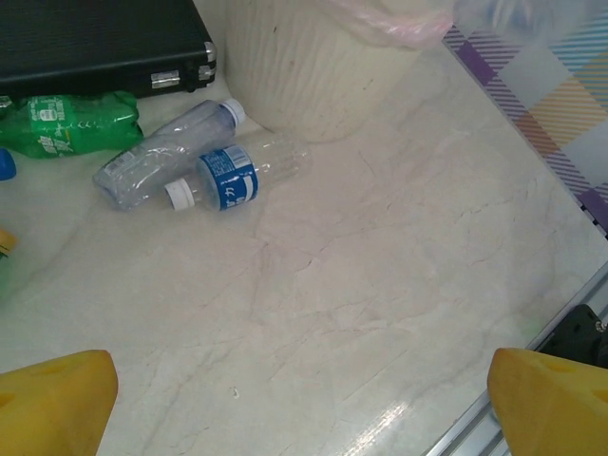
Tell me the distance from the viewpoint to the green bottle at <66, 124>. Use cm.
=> I'd estimate 36.0 cm.
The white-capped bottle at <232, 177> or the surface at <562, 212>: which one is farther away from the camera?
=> The surface at <562, 212> lies farther out.
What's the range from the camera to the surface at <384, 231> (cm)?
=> It's 47.6 cm away.
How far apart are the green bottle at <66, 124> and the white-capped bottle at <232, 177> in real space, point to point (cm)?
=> Roughly 16.7 cm in a straight line.
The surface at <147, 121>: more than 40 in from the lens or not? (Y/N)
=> N.
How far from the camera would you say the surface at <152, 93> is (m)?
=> Depth: 0.443 m.
